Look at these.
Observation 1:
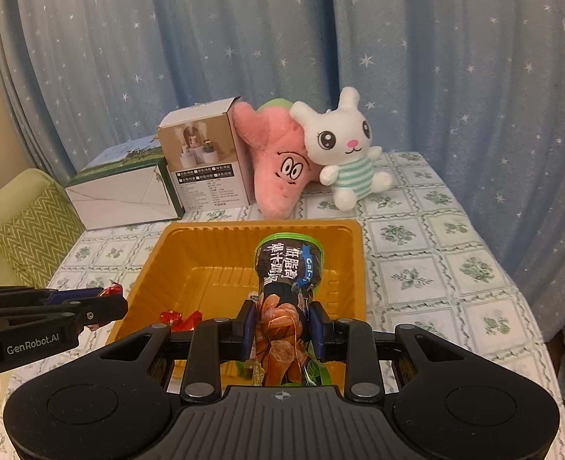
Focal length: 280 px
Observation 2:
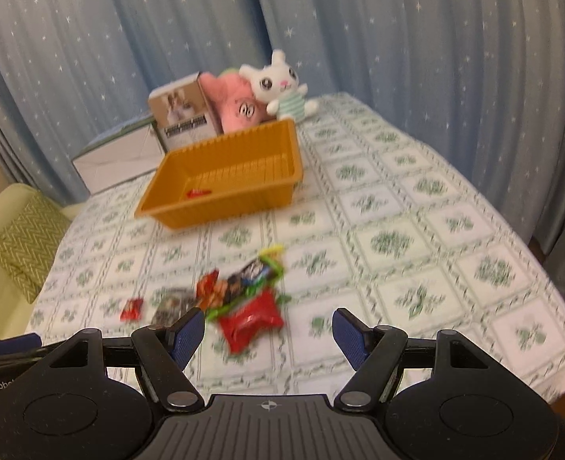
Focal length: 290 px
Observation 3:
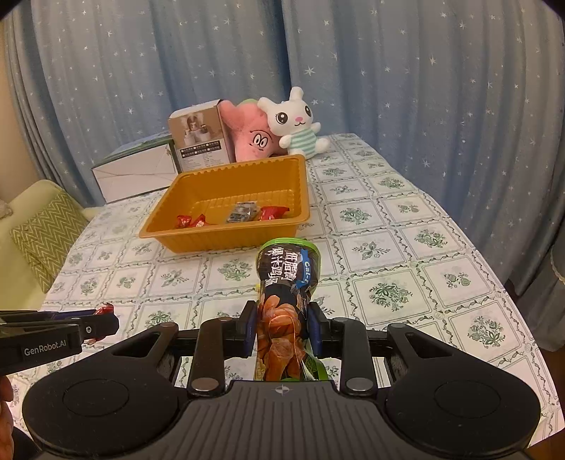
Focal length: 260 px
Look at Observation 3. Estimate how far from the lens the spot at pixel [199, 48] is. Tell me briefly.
67.3 cm or so.
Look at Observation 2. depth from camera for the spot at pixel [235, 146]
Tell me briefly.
The camera is 55.4 cm from the spot at pixel [235, 146].
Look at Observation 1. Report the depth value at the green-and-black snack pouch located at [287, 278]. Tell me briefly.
I'd say 14.6 cm.
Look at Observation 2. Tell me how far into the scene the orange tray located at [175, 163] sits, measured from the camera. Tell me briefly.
About 56.4 cm.
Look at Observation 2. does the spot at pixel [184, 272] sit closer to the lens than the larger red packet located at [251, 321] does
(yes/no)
no
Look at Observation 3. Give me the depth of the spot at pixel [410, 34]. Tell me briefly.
54.2 cm or so.
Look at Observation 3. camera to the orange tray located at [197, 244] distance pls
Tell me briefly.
The orange tray located at [197, 244] sits about 40.3 cm away.
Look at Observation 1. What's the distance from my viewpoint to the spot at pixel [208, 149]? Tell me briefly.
The camera is 44.9 cm from the spot at pixel [208, 149].
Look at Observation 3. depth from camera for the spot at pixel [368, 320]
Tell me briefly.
The spot at pixel [368, 320] sits about 27.8 cm away.
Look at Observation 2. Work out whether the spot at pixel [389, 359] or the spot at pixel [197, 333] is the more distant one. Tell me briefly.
I'd go with the spot at pixel [197, 333].
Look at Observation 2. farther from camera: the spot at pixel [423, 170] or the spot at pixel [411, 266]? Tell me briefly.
the spot at pixel [423, 170]
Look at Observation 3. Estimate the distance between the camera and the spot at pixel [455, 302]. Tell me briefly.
26.7 cm, roughly.
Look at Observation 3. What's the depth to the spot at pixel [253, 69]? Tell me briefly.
It's roughly 66.0 cm from the lens.
